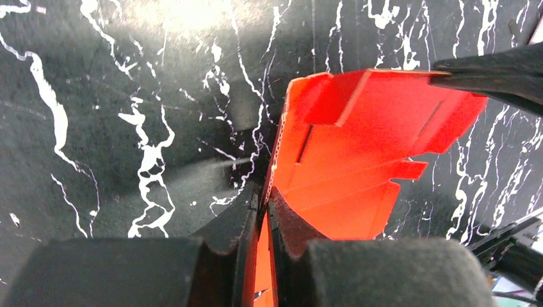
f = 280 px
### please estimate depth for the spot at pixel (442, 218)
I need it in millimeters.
344 mm.

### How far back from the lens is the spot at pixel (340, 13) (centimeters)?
19.3 cm.

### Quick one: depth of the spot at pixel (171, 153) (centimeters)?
17.6 cm.

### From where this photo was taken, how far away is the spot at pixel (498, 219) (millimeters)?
415 mm.

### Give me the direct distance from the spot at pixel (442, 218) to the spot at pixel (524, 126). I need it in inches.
6.5 in.

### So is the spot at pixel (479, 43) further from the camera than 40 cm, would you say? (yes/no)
No.

